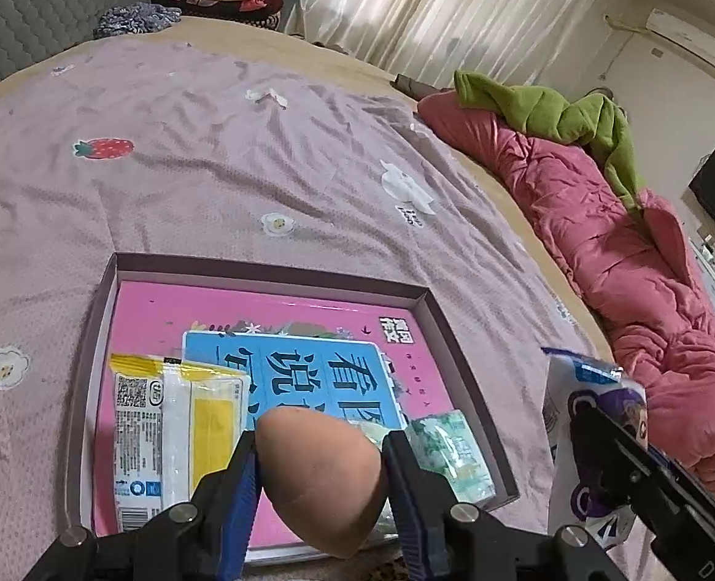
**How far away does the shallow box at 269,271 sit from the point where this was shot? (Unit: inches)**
12.4 in from the camera.

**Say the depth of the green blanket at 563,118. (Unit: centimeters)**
It's about 88.0 cm away.

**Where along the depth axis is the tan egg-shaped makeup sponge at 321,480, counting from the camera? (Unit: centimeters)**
Its depth is about 9.0 cm.

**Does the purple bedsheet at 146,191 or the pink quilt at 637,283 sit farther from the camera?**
It would be the pink quilt.

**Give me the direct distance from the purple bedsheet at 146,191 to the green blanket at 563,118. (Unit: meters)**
Around 1.048 m, point to point.

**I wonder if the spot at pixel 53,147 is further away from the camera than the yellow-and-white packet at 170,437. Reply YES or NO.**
YES.

